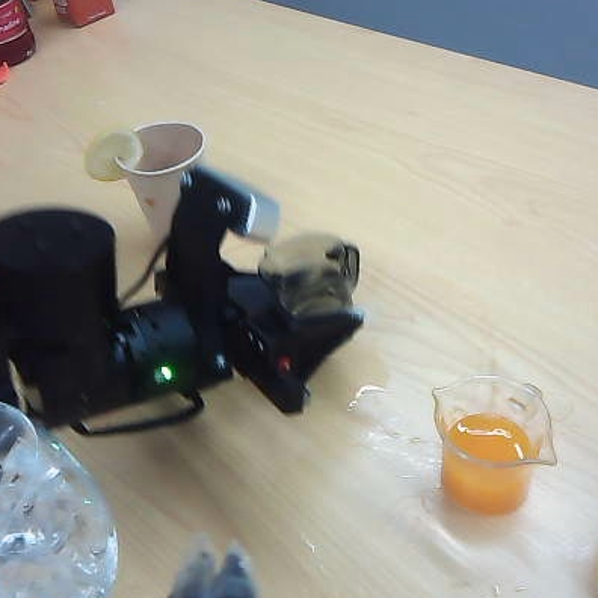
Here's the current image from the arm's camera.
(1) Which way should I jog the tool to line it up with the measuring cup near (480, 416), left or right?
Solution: right
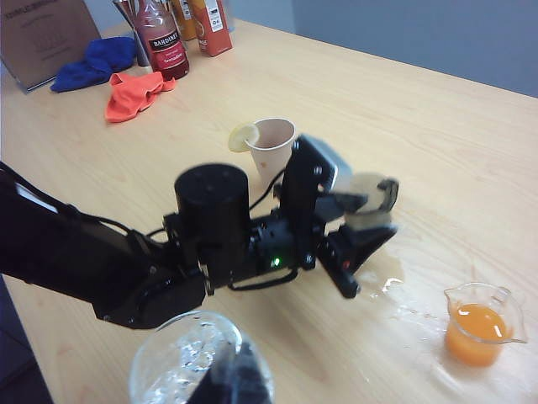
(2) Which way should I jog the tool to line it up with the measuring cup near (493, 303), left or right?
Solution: right
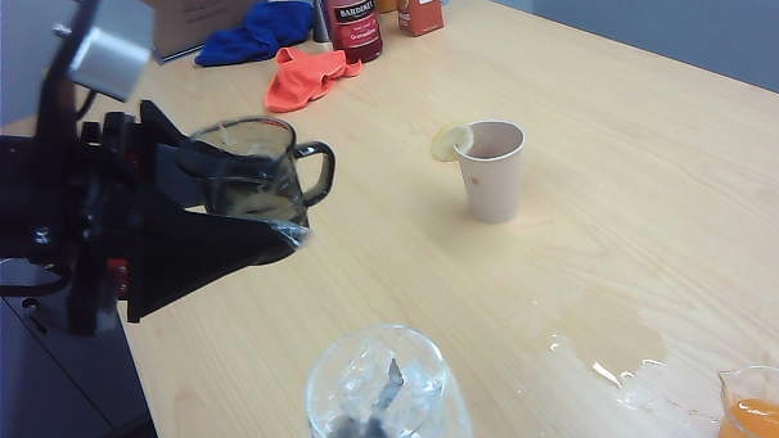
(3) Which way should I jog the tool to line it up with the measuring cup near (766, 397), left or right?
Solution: right
